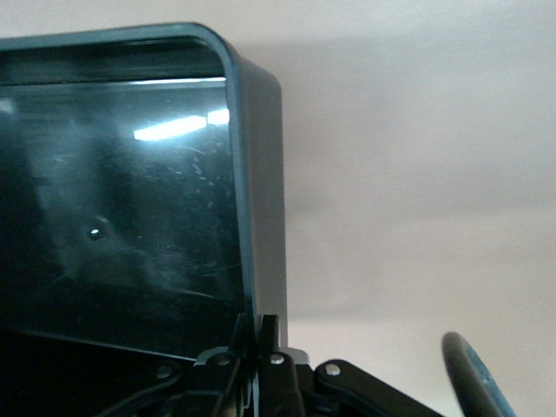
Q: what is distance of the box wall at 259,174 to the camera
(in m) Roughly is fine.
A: Depth: 0.12 meters.
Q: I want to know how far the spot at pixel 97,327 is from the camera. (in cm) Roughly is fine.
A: It's 27 centimeters away.
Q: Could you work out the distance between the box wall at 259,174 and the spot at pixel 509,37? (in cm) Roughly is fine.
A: Just about 22 centimeters.
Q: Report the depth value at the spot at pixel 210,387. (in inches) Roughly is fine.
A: Maybe 4 inches.
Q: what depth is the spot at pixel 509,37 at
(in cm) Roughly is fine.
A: The spot at pixel 509,37 sits about 23 centimeters away.
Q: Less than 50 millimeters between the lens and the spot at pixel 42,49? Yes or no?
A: No.
